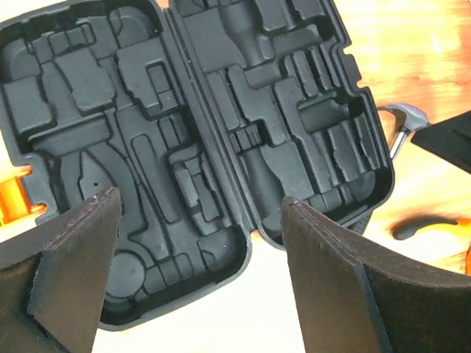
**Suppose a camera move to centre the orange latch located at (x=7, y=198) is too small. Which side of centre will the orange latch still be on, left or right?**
Left.

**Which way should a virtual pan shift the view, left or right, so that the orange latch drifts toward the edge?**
Right.

